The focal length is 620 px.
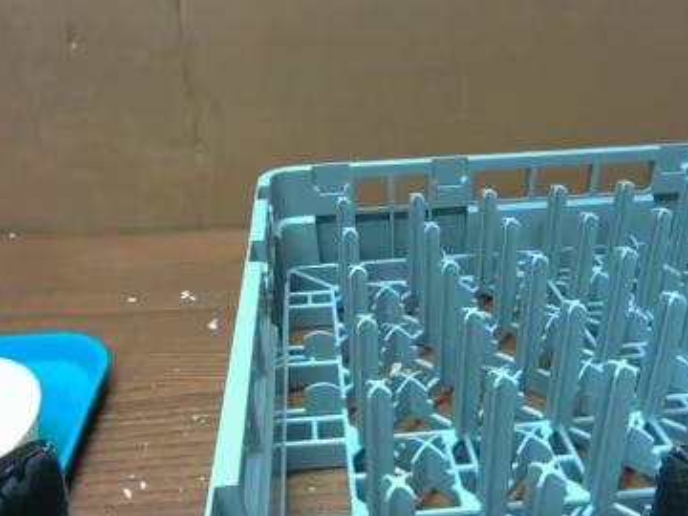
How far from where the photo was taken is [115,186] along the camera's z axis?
633 millimetres

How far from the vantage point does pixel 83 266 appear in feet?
1.921

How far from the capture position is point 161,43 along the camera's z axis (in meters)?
0.569

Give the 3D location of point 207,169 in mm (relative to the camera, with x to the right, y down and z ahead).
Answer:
(-136, -89, 624)

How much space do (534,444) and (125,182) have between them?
479 mm

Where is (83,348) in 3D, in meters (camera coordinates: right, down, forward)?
(-0.180, 0.063, 0.434)

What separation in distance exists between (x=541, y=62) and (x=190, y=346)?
408 millimetres

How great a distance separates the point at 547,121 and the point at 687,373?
301 mm

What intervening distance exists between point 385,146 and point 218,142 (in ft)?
0.538

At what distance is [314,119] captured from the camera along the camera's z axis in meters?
0.602

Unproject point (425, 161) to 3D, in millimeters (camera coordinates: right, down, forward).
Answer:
(66, -77, 496)

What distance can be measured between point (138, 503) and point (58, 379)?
0.443ft

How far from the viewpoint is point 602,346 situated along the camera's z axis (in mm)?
387

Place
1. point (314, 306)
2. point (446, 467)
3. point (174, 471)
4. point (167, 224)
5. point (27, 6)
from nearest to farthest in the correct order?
point (446, 467)
point (174, 471)
point (314, 306)
point (27, 6)
point (167, 224)

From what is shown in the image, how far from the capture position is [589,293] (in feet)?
1.470

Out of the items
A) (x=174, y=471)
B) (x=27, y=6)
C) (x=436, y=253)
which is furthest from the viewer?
(x=27, y=6)

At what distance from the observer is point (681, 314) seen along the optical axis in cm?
32.5

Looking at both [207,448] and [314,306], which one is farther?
[314,306]

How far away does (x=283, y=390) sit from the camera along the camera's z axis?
376 mm

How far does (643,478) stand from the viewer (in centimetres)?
32.8

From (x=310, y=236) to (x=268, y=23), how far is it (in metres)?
0.209

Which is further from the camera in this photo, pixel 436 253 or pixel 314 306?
pixel 314 306

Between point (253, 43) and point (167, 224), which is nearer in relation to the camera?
point (253, 43)
